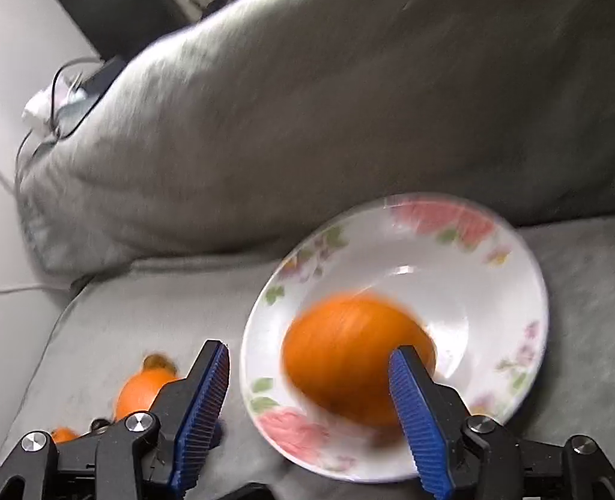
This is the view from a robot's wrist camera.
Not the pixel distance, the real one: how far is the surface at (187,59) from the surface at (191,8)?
roughly 86.8 centimetres
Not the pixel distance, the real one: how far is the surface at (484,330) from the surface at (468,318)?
roughly 1.4 centimetres
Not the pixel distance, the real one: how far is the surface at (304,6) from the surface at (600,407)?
roughly 24.5 centimetres
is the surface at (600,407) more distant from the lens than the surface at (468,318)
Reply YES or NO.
NO
